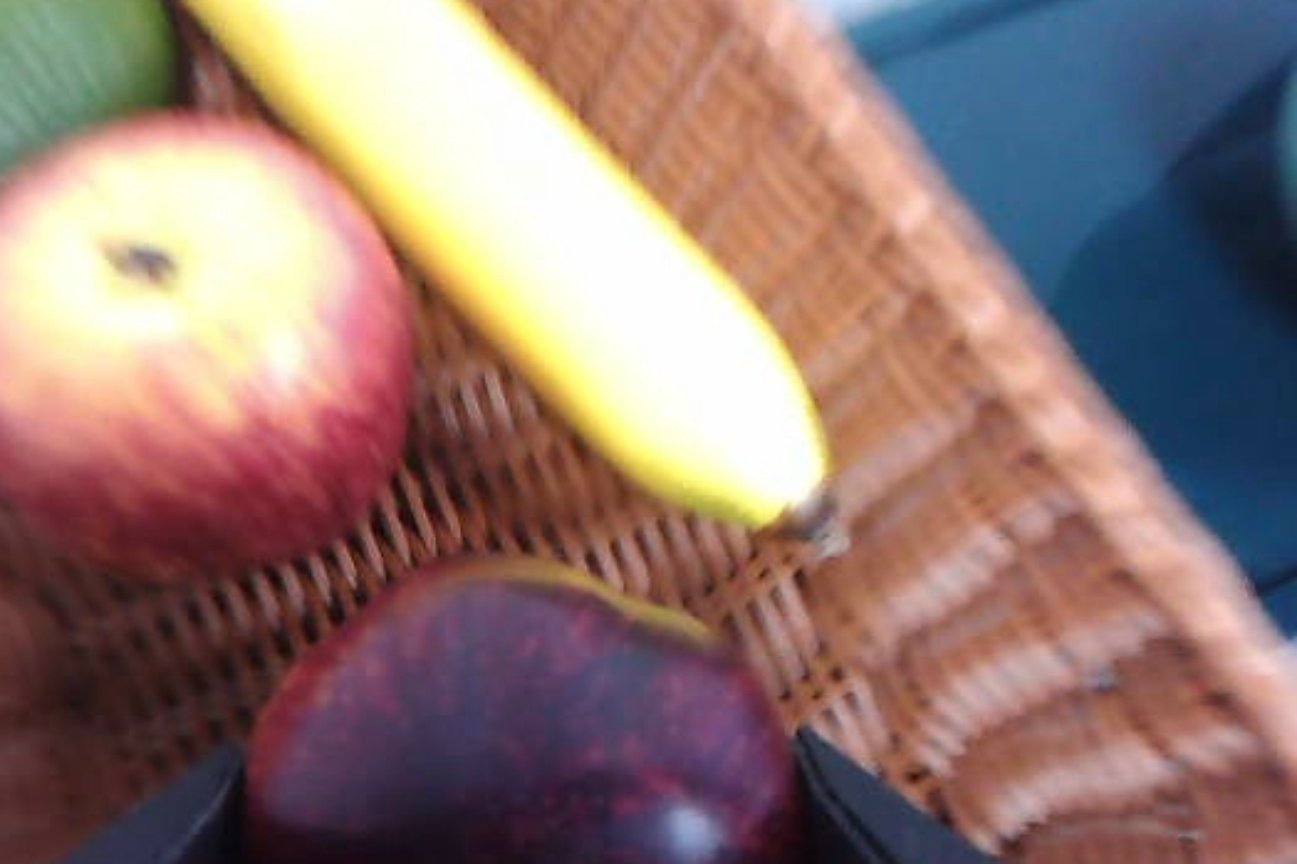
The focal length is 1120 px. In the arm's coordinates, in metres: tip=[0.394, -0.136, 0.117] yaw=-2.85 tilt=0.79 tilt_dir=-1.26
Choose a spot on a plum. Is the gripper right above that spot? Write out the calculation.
Plum: pixel (518, 833)
Where the gripper would land: (532, 769)
Offset right in the image: about -0.001 m
Offset up in the image: about -0.011 m
Image right, in the arm's axes = (cos(yaw), sin(yaw)) = (cos(-2.85), sin(-2.85)) = (-0.958, -0.287)
Image up, in the arm's axes = (-sin(yaw), cos(yaw)) = (0.287, -0.958)
Move = offset right * image right + offset up * image up = -0.001 * (-0.958, -0.287) + (-0.011) * (0.287, -0.958) = (-0.002, 0.011) m
Target = tip + move = (0.394, -0.136) + (-0.002, 0.011) = (0.392, -0.125) m
Distance to move = sqrt((-0.002)^2 + 0.011^2) = 0.011 m
Lined up (within 0.02 m)? 0.011 < 0.02, so yes
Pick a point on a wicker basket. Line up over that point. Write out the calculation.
Wicker basket: pixel (951, 526)
Where the gripper would land: (532, 769)
Offset right in the image: about 0.066 m
Offset up in the image: about 0.047 m
Image right, in the arm's axes = (cos(yaw), sin(yaw)) = (cos(-2.85), sin(-2.85)) = (-0.958, -0.287)
Image up, in the arm's axes = (-sin(yaw), cos(yaw)) = (0.287, -0.958)
Move = offset right * image right + offset up * image up = 0.066 * (-0.958, -0.287) + 0.047 * (0.287, -0.958) = (-0.050, -0.064) m
Target = tip + move = (0.394, -0.136) + (-0.050, -0.064) = (0.344, -0.200) m
Distance to move = sqrt((-0.050)^2 + (-0.064)^2) = 0.081 m
Lined up to begin with (within 0.02 m)? 0.081 >= 0.02, so no
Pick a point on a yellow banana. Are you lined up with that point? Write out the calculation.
Yellow banana: pixel (506, 228)
Where the gripper would land: (532, 769)
Offset right in the image: about -0.004 m
Offset up in the image: about 0.098 m
Image right, in the arm's axes = (cos(yaw), sin(yaw)) = (cos(-2.85), sin(-2.85)) = (-0.958, -0.287)
Image up, in the arm's axes = (-sin(yaw), cos(yaw)) = (0.287, -0.958)
Move = offset right * image right + offset up * image up = -0.004 * (-0.958, -0.287) + 0.098 * (0.287, -0.958) = (0.032, -0.093) m
Target = tip + move = (0.394, -0.136) + (0.032, -0.093) = (0.426, -0.229) m
Distance to move = sqrt(0.032^2 + (-0.093)^2) = 0.098 m
Lined up (within 0.02 m)? 0.098 >= 0.02, so no
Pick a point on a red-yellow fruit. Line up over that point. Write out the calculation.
Red-yellow fruit: pixel (172, 337)
Where the gripper would land: (532, 769)
Offset right in the image: about -0.049 m
Offset up in the image: about 0.060 m
Image right, in the arm's axes = (cos(yaw), sin(yaw)) = (cos(-2.85), sin(-2.85)) = (-0.958, -0.287)
Image up, in the arm's axes = (-sin(yaw), cos(yaw)) = (0.287, -0.958)
Move = offset right * image right + offset up * image up = -0.049 * (-0.958, -0.287) + 0.060 * (0.287, -0.958) = (0.064, -0.043) m
Target = tip + move = (0.394, -0.136) + (0.064, -0.043) = (0.458, -0.179) m
Distance to move = sqrt(0.064^2 + (-0.043)^2) = 0.077 m
Lined up to begin with (within 0.02 m)? 0.077 >= 0.02, so no
